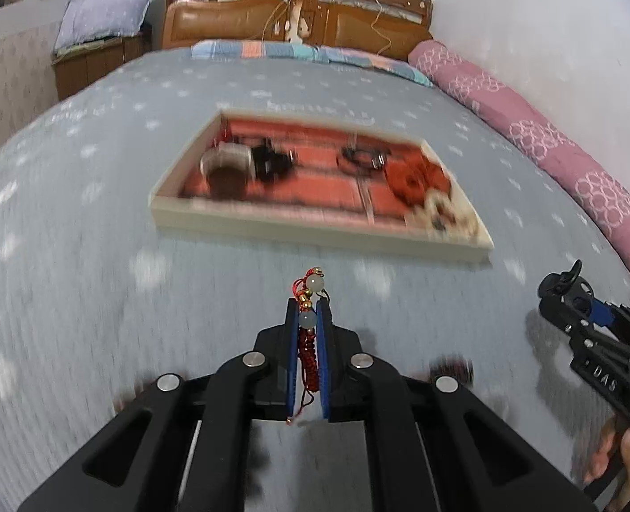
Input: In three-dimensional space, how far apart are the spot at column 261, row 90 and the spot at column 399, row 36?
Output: 54.9 in
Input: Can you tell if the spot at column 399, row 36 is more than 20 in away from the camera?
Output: yes
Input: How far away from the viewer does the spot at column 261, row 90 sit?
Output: 23.2 in
